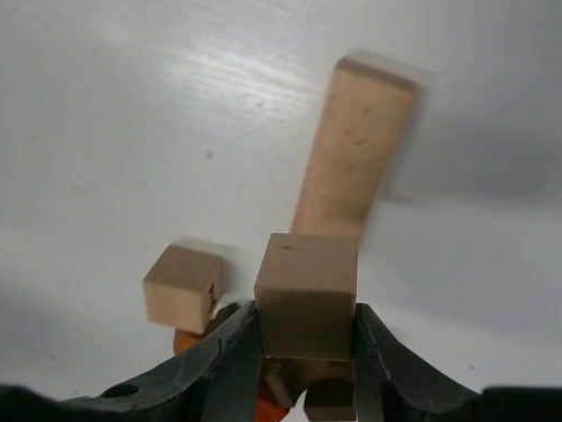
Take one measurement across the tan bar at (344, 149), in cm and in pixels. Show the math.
Actual size ≈ 3.1 cm
Edges: (314, 141), (391, 163)
Size in the image = sqrt((391 - 314)^2 + (163 - 141)^2) = 80 px
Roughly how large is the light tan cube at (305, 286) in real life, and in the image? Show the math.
Actual size ≈ 4.0 cm
Edges: (301, 358), (308, 236)
Size in the image = sqrt((308 - 301)^2 + (358 - 236)^2) = 122 px
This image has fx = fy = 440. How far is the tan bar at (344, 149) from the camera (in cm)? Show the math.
Distance from the camera = focal length * actual size / size in the image = 440 * 3.1 / 80 = 17.1 cm
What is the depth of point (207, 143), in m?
0.193
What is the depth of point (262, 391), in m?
0.250
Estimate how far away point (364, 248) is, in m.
0.213
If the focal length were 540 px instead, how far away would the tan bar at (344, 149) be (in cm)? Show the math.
Distance from the camera = focal length * actual size / size in the image = 540 * 3.1 / 80 = 20.9 cm
